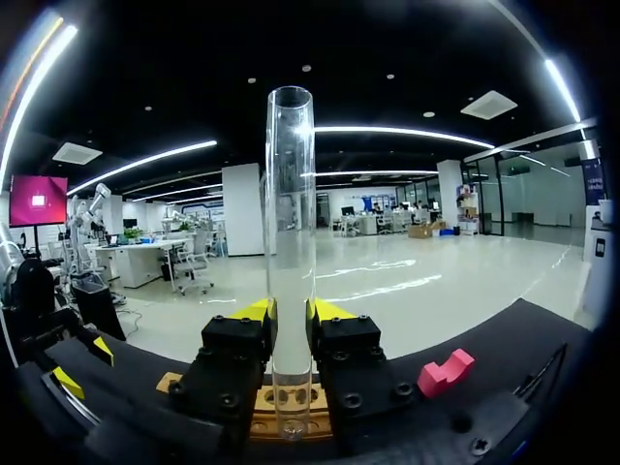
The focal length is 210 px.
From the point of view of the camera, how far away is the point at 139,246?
2.561 meters

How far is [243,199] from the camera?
4834 mm

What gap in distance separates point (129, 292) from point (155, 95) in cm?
290.8

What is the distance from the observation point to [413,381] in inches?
7.91

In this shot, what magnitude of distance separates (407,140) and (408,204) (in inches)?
78.74

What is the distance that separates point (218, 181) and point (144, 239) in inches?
101.83

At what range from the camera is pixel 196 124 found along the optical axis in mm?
2682

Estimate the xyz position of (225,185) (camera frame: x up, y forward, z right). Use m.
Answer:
(0.990, 4.816, -1.790)

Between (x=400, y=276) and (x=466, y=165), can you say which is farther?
(x=466, y=165)

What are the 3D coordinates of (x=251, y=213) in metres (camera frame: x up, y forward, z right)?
(0.282, 4.843, -1.102)

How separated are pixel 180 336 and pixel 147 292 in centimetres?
157.2

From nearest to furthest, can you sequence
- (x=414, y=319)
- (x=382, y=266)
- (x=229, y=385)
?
(x=229, y=385) < (x=414, y=319) < (x=382, y=266)

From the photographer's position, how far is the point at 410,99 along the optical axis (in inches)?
92.44

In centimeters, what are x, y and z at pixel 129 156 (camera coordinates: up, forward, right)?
(138.1, 289.6, -336.3)

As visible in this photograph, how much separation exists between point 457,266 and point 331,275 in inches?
85.89

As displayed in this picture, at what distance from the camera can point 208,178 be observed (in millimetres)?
5033

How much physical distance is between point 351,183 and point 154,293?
5.026m

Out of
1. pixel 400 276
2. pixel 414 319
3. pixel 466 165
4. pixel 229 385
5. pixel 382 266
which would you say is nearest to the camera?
pixel 229 385

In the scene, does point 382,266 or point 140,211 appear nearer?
point 382,266

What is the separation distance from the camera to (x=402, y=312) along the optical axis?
174.3 centimetres

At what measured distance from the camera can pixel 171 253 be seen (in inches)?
113.63

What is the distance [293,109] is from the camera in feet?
0.297

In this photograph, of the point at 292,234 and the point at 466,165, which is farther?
the point at 466,165
